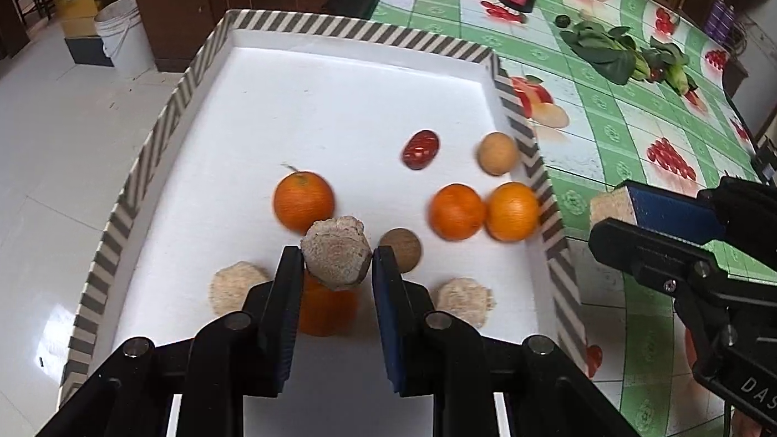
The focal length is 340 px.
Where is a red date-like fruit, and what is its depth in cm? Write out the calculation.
Position in the image: (421, 150)
Edges: (407, 167), (434, 132)
Size in pixels = √((434 - 407)² + (167 - 132)²) = 44 px
Physical size ≈ 2.8 cm
Depth = focal length · physical size / size in pixels = 340 · 2.8 / 44 = 21.6 cm
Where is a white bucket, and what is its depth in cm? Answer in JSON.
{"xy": [123, 37], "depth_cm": 136.2}
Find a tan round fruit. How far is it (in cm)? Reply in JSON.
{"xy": [498, 154], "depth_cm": 19.9}
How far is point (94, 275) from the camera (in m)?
0.113
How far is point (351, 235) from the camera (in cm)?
11.3
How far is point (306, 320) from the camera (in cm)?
13.2
